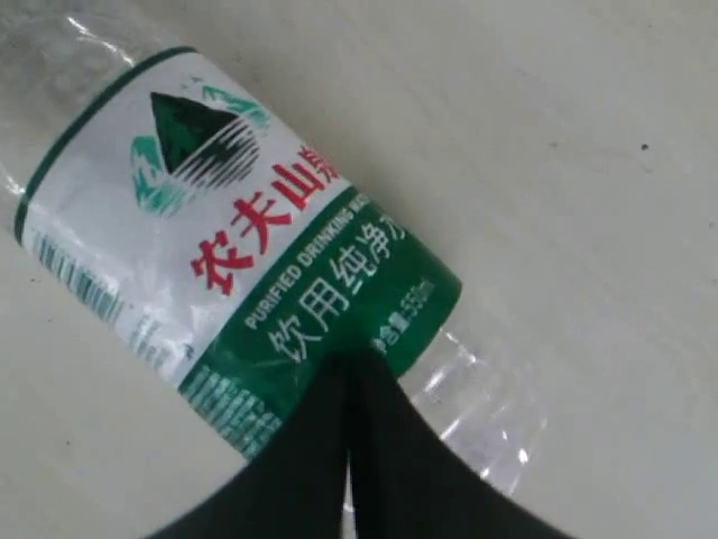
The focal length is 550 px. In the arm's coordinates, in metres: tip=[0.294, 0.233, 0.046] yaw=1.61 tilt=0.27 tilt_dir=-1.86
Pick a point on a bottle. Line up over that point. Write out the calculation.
Bottle: pixel (205, 230)
Where the gripper would land: (395, 307)
Offset right in the image ≈ -0.035 m
Offset up in the image ≈ 0.033 m
Image right, in the arm's axes = (cos(yaw), sin(yaw)) = (cos(1.61), sin(1.61)) = (-0.039, 0.999)
Image up, in the arm's axes = (-sin(yaw), cos(yaw)) = (-0.999, -0.039)
Move = offset right · image right + offset up · image up = -0.035 · (-0.039, 0.999) + 0.033 · (-0.999, -0.039) = (-0.032, -0.036) m
Target = tip + move = (0.294, 0.233) + (-0.032, -0.036) = (0.262, 0.197) m
Length of the move = √((-0.032)² + (-0.036)²) = 0.048 m
Lined up to begin with (within 0.02 m)? 0.048 ≥ 0.02, so no
